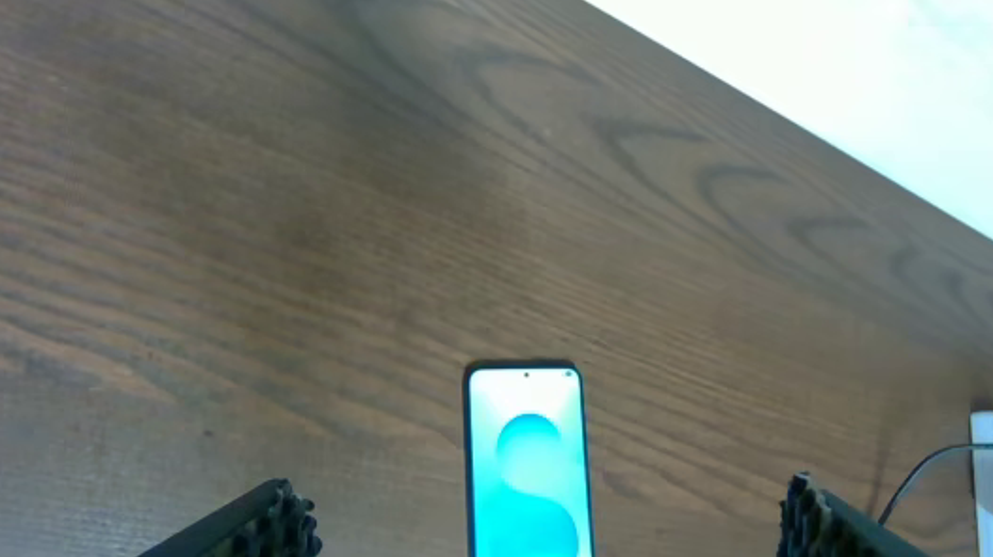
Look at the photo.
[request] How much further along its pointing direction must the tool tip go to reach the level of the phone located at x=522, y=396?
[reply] 22.8 centimeters
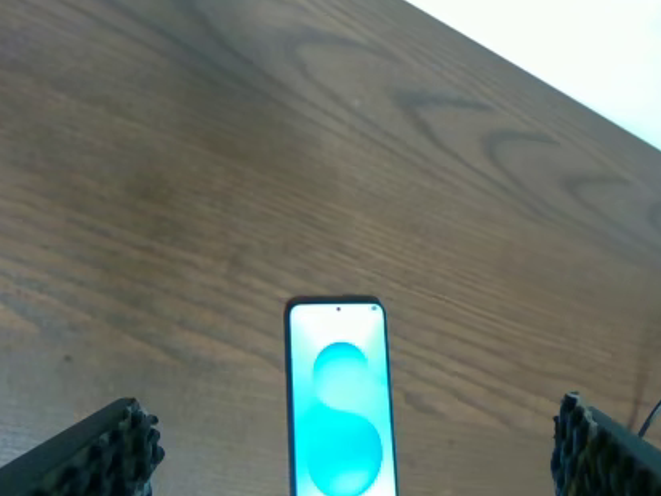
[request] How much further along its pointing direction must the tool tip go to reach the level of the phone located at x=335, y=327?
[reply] 22.7 centimeters
